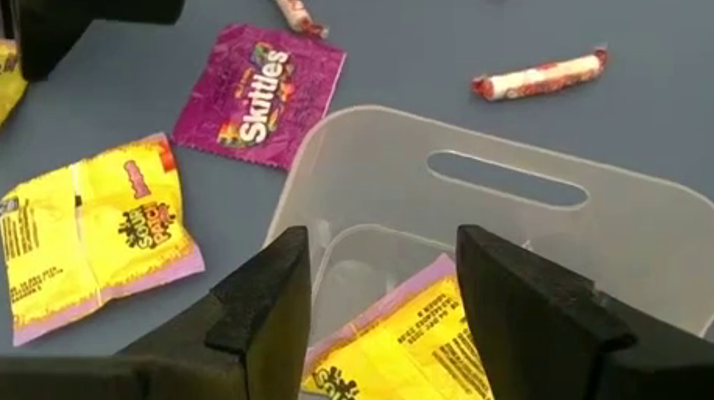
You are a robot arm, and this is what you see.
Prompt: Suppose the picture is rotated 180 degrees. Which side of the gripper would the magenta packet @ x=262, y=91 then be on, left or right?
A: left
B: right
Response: B

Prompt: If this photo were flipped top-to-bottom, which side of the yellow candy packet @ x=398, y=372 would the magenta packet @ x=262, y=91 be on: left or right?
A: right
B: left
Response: B

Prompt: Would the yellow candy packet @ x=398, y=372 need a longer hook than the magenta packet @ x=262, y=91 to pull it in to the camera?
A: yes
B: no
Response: B

